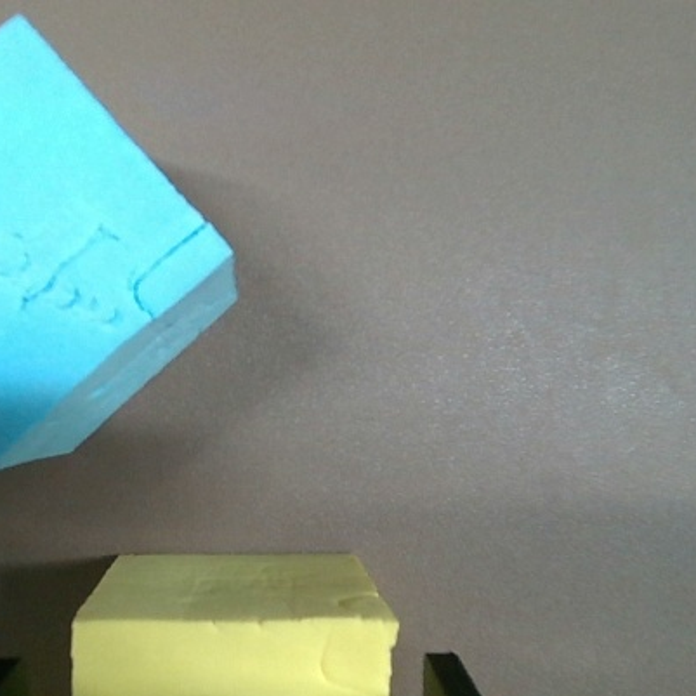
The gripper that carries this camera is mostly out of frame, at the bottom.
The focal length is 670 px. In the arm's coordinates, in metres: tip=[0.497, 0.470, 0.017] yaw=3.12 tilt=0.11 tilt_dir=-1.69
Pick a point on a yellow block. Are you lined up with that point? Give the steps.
Yellow block: at (228, 670)
Where the gripper would land: (226, 663)
Gap right in the image ≈ 0.002 m
Gap up in the image ≈ 0.013 m
Image right, in the arm's axes = (cos(yaw), sin(yaw)) = (cos(3.12), sin(3.12)) = (-1.000, 0.022)
Image up, in the arm's axes = (-sin(yaw), cos(yaw)) = (-0.022, -1.000)
Move = gap right * image right + gap up * image up = 0.002 * (-1.000, 0.022) + 0.013 * (-0.022, -1.000) = (-0.002, -0.013) m
Goal = tip + move = (0.497, 0.470) + (-0.002, -0.013) = (0.495, 0.457) m
Length of the move = sqrt((-0.002)^2 + (-0.013)^2) = 0.013 m
Lined up (within 0.02 m)? 0.013 < 0.02, so yes
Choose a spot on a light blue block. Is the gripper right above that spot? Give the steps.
Light blue block: at (7, 243)
Where the gripper would land: (226, 663)
Gap right in the image ≈ -0.037 m
Gap up in the image ≈ 0.093 m
Image right, in the arm's axes = (cos(yaw), sin(yaw)) = (cos(3.12), sin(3.12)) = (-1.000, 0.022)
Image up, in the arm's axes = (-sin(yaw), cos(yaw)) = (-0.022, -1.000)
Move = gap right * image right + gap up * image up = -0.037 * (-1.000, 0.022) + 0.093 * (-0.022, -1.000) = (0.035, -0.094) m
Goal = tip + move = (0.497, 0.470) + (0.035, -0.094) = (0.532, 0.376) m
Length of the move = sqrt(0.035^2 + (-0.094)^2) = 0.100 m
Lined up (within 0.02 m)? 0.100 >= 0.02, so no
